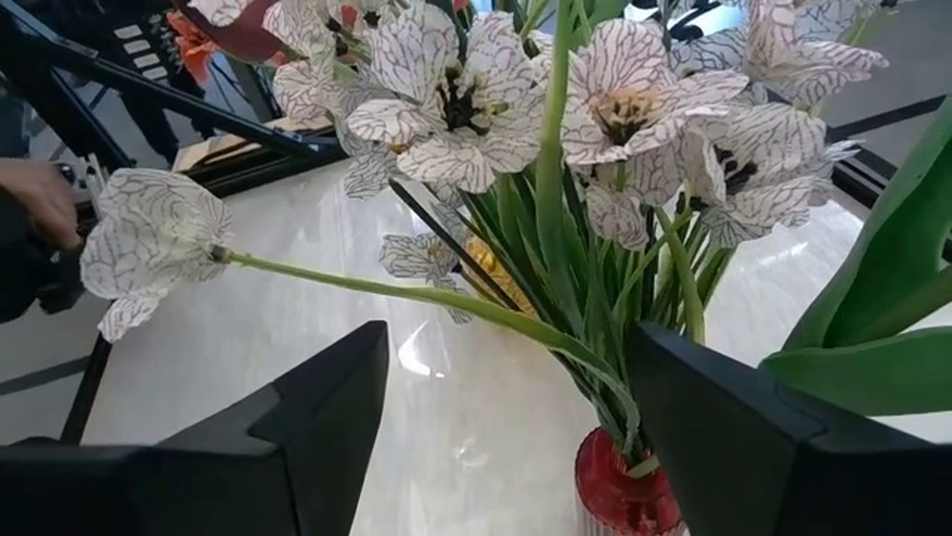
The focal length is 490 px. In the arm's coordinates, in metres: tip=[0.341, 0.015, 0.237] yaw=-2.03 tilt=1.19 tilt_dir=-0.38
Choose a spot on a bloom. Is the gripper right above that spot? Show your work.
Bloom: at (461, 124)
Where the gripper would land: (521, 346)
Gap right in the image ≈ -0.003 m
Gap up in the image ≈ 0.011 m
Image right, in the arm's axes = (cos(yaw), sin(yaw)) = (cos(-2.03), sin(-2.03)) = (-0.443, -0.896)
Image up, in the arm's axes = (-sin(yaw), cos(yaw)) = (0.896, -0.443)
Move = gap right * image right + gap up * image up = -0.003 * (-0.443, -0.896) + 0.011 * (0.896, -0.443) = (0.011, -0.002) m
Goal = tip + move = (0.341, 0.015) + (0.011, -0.002) = (0.352, 0.013) m
Distance to move = sqrt(0.011^2 + (-0.002)^2) = 0.011 m
Lined up (within 0.02 m)? 0.011 < 0.02, so yes
